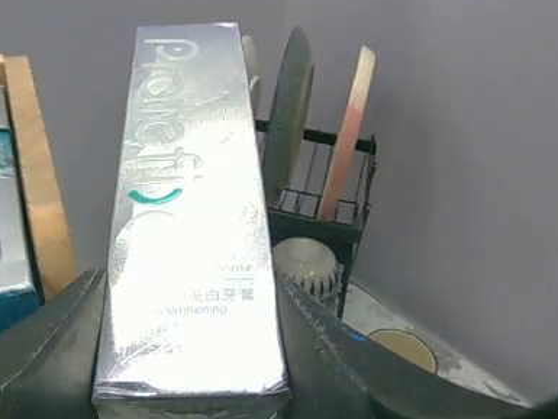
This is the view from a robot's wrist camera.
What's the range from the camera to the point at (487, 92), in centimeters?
70.2 centimeters
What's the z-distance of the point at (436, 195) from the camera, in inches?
31.7 inches
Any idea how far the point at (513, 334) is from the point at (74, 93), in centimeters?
65.3 centimeters
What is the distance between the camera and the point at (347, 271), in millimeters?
856 millimeters
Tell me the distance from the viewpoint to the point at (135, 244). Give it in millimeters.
143 millimeters
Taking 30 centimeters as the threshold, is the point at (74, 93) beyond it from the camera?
yep
